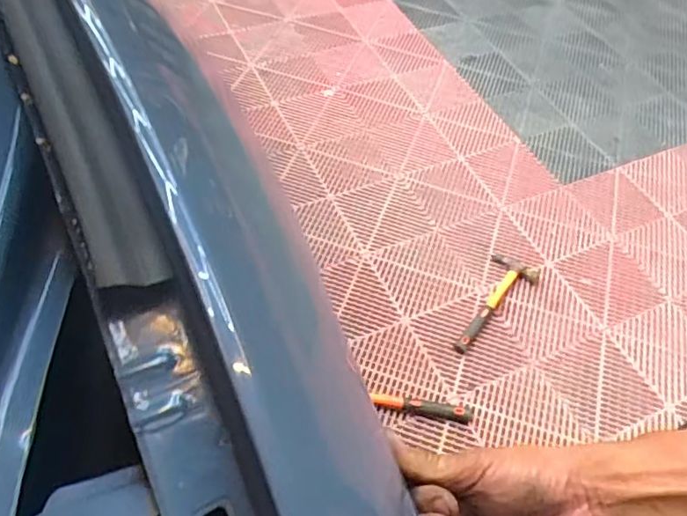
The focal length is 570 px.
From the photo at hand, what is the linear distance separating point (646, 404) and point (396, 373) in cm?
51.9

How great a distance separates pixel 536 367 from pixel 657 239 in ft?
1.75

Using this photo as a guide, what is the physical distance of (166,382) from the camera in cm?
26.8

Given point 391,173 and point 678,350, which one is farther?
point 391,173

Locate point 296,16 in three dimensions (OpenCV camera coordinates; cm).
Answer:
(-17.8, -92.6, 217.0)

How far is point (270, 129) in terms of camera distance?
1.69 metres

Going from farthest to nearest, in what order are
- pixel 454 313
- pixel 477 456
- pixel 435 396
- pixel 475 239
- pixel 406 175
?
pixel 406 175
pixel 475 239
pixel 454 313
pixel 435 396
pixel 477 456

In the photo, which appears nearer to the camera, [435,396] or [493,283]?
[435,396]

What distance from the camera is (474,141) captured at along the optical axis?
5.447 ft

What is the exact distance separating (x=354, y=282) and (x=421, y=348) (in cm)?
22.1

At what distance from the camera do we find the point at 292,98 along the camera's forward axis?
179.3cm

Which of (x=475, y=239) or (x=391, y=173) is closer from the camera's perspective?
(x=475, y=239)

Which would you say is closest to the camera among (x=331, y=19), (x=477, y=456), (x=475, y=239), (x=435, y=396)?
(x=477, y=456)

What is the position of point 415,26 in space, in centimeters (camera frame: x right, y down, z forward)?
(27.3, -87.2, 213.1)

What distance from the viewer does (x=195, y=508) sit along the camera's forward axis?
9.88 inches

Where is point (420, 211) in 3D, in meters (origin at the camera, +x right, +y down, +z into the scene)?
(0.200, -0.120, 1.469)

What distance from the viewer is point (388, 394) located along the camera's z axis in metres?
1.14

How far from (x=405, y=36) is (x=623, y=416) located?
1503 millimetres

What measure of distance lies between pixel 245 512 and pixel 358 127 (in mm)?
1524

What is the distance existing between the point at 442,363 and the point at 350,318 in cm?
22.0

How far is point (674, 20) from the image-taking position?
2.16 metres

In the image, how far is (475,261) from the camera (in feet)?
4.46

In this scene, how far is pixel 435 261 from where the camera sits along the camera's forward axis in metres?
1.36
